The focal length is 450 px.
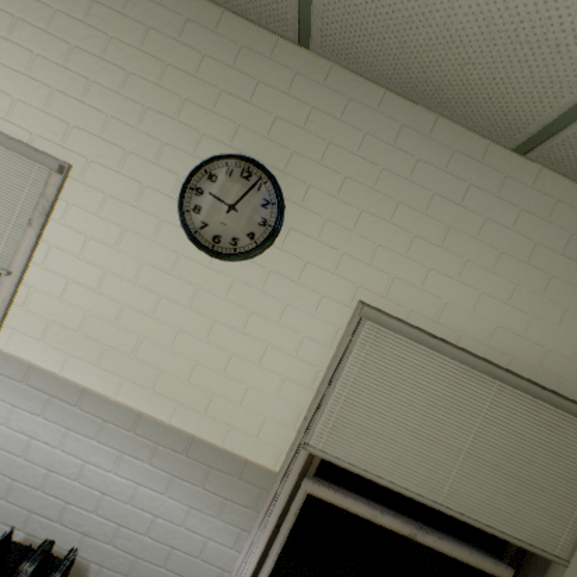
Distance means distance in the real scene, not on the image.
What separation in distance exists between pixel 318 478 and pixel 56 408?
1214 mm

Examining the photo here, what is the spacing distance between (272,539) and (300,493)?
248mm

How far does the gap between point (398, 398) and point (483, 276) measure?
0.65 m

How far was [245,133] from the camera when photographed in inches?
77.9

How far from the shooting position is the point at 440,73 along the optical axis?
5.48 feet

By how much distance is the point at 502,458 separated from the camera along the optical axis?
184cm

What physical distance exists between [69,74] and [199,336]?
1216mm

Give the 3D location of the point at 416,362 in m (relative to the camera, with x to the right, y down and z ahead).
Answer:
(0.55, 0.32, 1.86)

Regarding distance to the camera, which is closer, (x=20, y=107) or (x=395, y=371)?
(x=395, y=371)

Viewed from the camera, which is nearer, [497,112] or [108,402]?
[497,112]

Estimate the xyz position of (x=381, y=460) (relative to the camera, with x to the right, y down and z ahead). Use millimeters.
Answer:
(404, 743, 1852)

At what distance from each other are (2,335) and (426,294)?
6.01 ft

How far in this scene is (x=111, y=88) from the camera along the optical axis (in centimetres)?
200

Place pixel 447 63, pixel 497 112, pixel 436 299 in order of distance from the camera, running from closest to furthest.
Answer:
1. pixel 447 63
2. pixel 497 112
3. pixel 436 299

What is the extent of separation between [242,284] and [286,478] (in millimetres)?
863

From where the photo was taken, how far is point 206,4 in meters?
2.00

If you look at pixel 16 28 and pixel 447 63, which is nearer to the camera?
pixel 447 63

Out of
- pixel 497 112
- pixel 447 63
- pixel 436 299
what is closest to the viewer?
pixel 447 63

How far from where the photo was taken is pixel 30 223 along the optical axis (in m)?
1.97

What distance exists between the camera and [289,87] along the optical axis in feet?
6.50

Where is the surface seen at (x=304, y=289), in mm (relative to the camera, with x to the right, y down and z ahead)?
(75, 11, 1948)

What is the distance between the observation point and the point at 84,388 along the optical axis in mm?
1957

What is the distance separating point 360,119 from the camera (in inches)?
77.5
